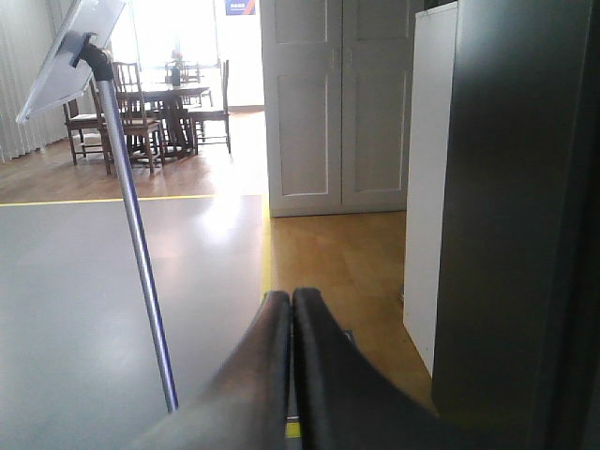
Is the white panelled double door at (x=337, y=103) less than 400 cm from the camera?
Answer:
yes
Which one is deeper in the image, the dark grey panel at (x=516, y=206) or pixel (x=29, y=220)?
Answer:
pixel (x=29, y=220)
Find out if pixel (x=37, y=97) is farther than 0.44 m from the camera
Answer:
yes
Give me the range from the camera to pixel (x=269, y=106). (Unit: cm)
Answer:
259.7 cm
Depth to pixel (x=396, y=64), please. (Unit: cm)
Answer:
253.5 cm
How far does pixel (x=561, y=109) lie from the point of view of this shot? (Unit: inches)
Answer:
25.3 in
